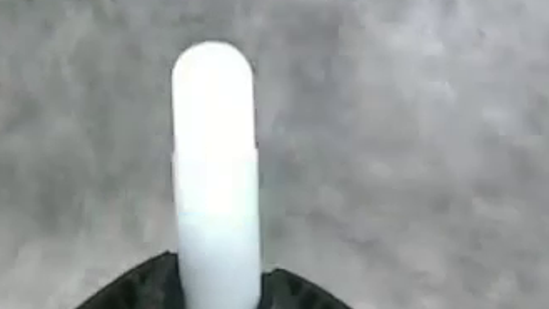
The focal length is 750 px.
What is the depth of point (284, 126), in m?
0.14
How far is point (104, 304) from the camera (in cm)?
11.1
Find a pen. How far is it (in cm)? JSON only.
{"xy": [212, 164], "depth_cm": 11.4}
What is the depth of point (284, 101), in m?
0.14
